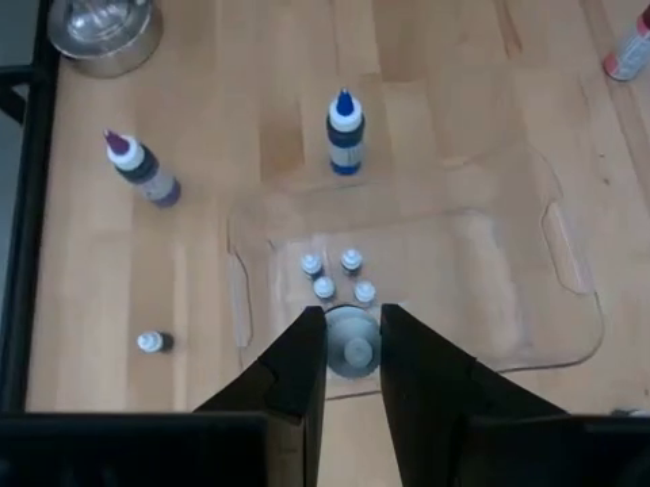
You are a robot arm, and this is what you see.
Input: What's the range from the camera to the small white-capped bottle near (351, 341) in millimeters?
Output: In this image, the depth of the small white-capped bottle near (351, 341) is roughly 105 mm.
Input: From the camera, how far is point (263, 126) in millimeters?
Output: Point (263, 126) is at a depth of 489 mm.
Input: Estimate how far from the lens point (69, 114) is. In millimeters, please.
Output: Point (69, 114) is at a depth of 511 mm.
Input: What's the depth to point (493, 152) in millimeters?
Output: Along the camera's viewing axis, point (493, 152) is 463 mm out.
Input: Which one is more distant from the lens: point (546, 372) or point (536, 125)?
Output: In terms of distance to the camera, between point (546, 372) and point (536, 125) the larger belongs to point (536, 125).
